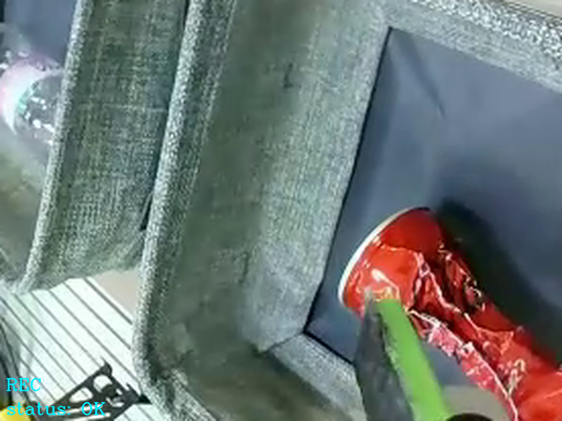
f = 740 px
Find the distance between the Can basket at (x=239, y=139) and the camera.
32.9 centimeters

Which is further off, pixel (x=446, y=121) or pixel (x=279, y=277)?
pixel (x=279, y=277)

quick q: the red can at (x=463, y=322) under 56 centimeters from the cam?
yep

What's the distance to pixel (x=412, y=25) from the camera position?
29.5 centimeters

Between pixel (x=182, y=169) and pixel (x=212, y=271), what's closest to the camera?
pixel (x=182, y=169)

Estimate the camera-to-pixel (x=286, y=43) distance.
31.9 centimeters

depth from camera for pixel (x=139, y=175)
35.7 centimeters

